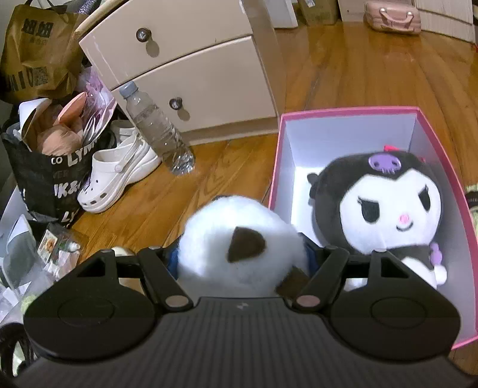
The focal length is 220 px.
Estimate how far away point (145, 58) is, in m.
0.33
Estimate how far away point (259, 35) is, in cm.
32.0
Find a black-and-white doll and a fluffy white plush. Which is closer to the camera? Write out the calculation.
Black-and-white doll: pixel (385, 209), depth ≈ 16.0 cm
Fluffy white plush: pixel (236, 242), depth ≈ 9.6 cm
Depths: 9.6 < 16.0
Closer: fluffy white plush
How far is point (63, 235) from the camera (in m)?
0.39
